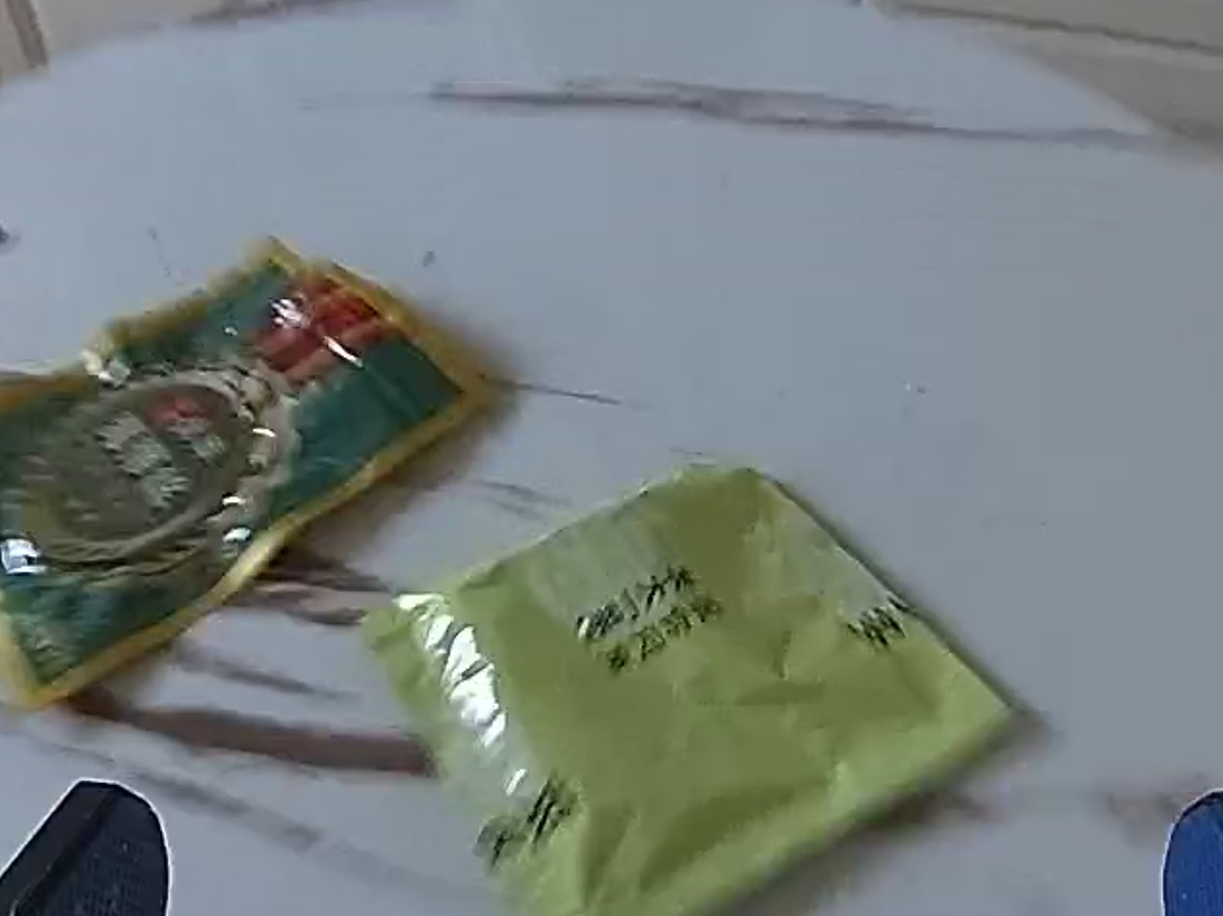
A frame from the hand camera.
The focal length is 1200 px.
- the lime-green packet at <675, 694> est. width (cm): 7.8
